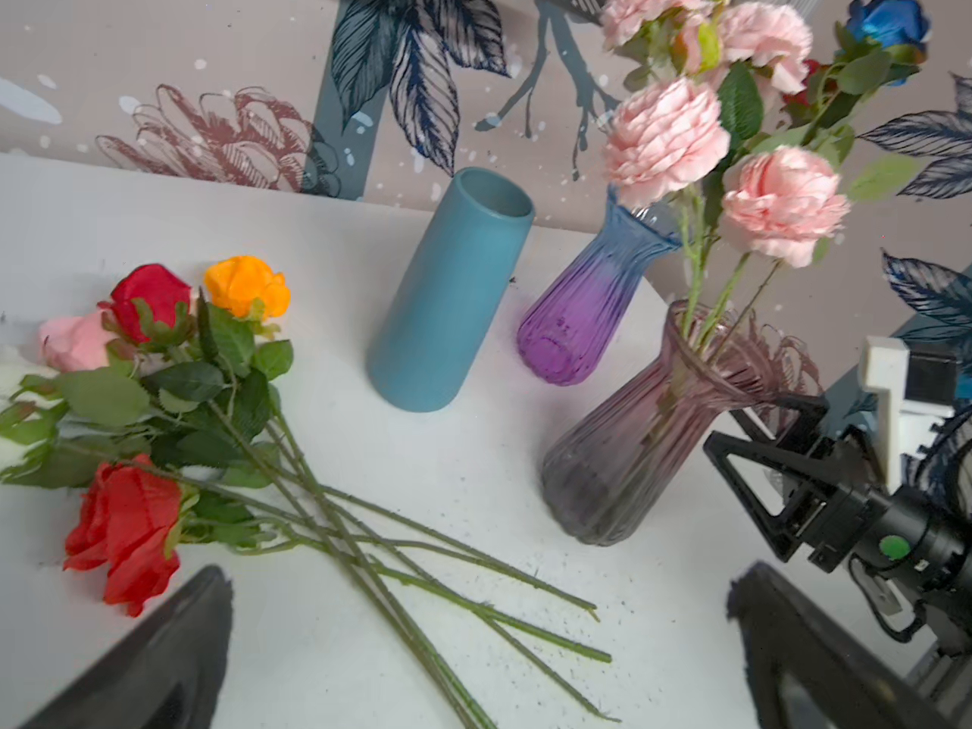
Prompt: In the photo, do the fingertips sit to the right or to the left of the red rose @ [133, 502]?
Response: right

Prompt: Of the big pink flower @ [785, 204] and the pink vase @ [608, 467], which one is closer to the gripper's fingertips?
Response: big pink flower

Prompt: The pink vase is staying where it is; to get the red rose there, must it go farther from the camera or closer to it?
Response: farther

